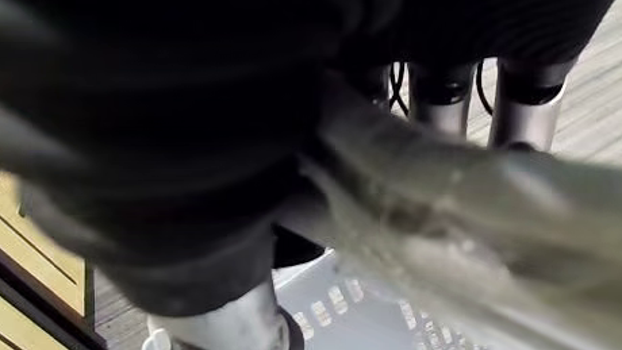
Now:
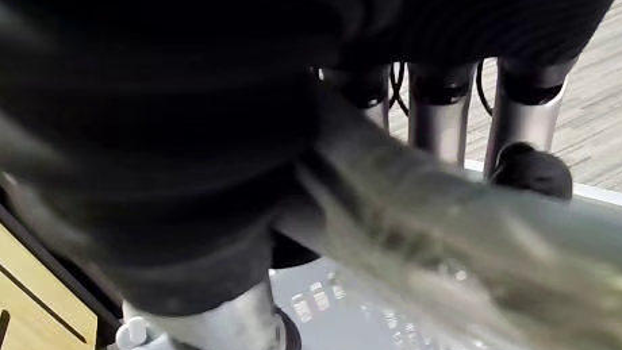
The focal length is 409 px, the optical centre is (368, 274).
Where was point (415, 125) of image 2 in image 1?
on the gripper
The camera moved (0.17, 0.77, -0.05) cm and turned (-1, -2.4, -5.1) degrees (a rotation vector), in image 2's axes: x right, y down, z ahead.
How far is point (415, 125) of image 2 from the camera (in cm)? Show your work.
In image 1: it moves with the camera, so can't triangulate
Depth by eye ~ 11.8 cm
